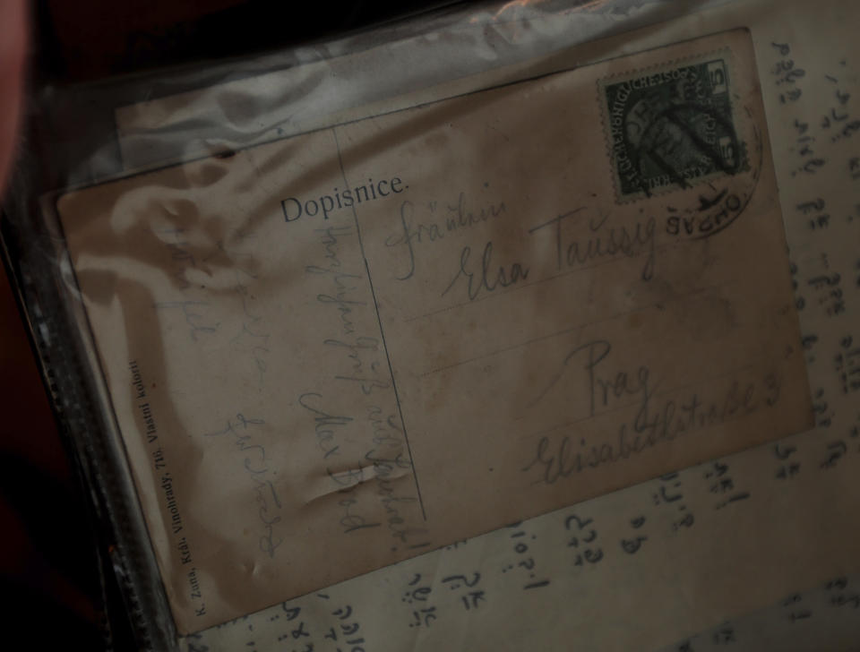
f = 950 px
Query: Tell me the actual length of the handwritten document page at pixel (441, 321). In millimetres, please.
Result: About 136 millimeters.
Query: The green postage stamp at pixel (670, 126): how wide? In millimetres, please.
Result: About 27 millimeters.
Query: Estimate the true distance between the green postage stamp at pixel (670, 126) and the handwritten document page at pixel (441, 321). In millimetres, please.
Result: About 61 millimeters.
